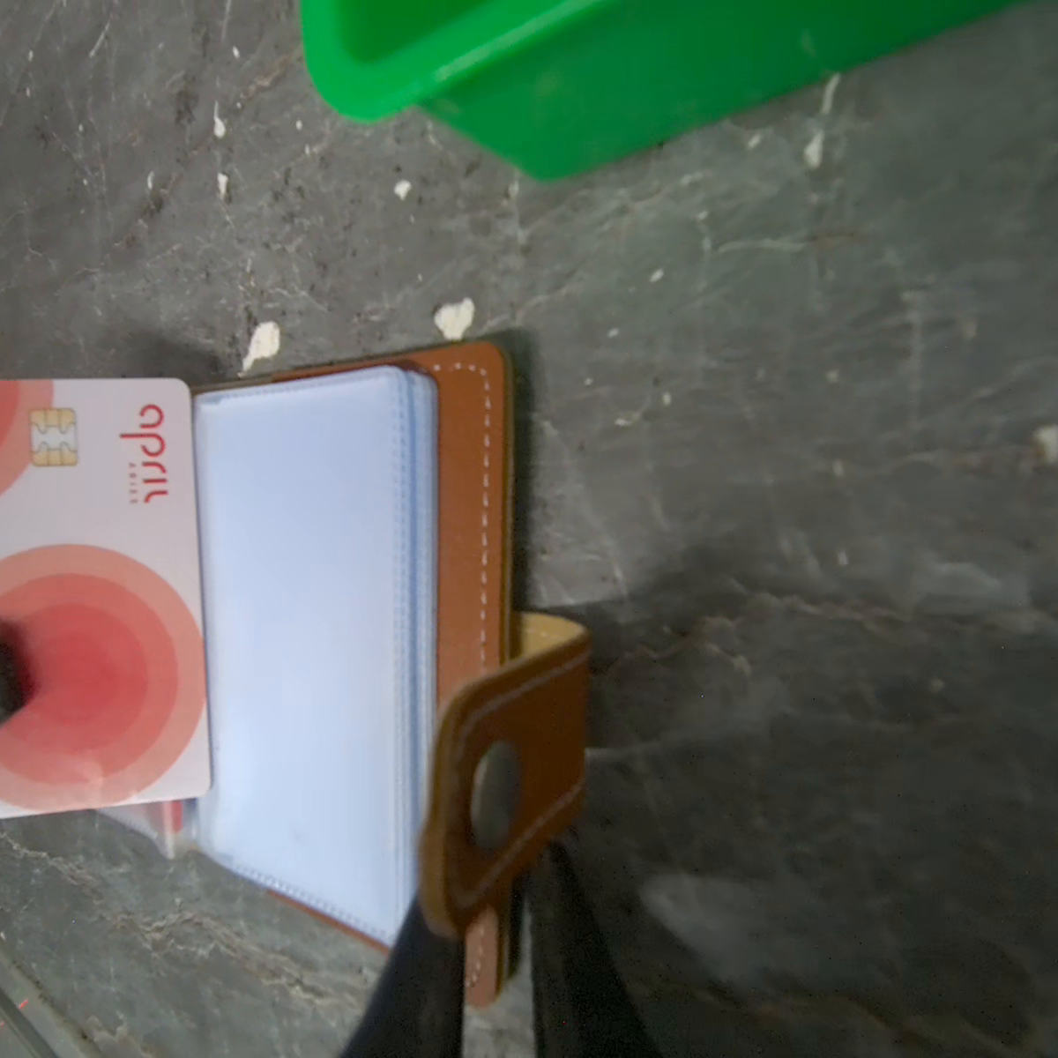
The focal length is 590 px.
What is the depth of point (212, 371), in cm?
14.1
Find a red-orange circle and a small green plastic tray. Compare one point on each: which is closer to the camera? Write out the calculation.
Red-orange circle: pixel (104, 633), depth: about 12.6 cm
Small green plastic tray: pixel (568, 82), depth: about 6.8 cm
Compare the depths: 6.8 < 12.6
Closer to the camera: small green plastic tray
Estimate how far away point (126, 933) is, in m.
0.166
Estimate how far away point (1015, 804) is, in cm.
6.9
